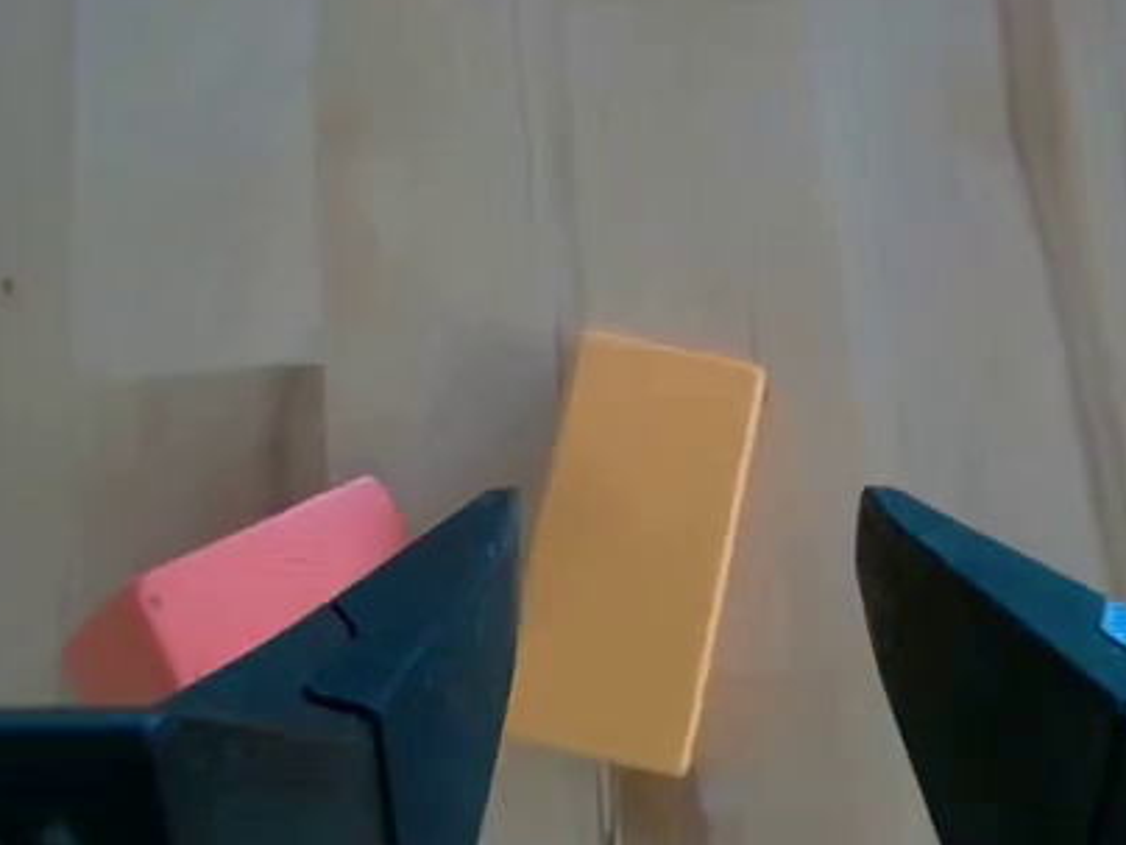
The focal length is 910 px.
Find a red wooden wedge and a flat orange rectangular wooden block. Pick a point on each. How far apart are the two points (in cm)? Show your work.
Red wooden wedge: at (241, 620), depth ≈ 12.6 cm
Flat orange rectangular wooden block: at (642, 589), depth ≈ 13.0 cm
Gap in the image plane ≈ 5.6 cm
Depth gap = 13.0 - 12.6 = 0.4 cm
Distance = sqrt(gap in the image plane^2 + depth gap^2) = sqrt(5.6^2 + 0.4^2) = 5.6 cm
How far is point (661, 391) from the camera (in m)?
0.14
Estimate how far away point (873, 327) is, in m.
0.15
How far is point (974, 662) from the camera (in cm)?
7.8
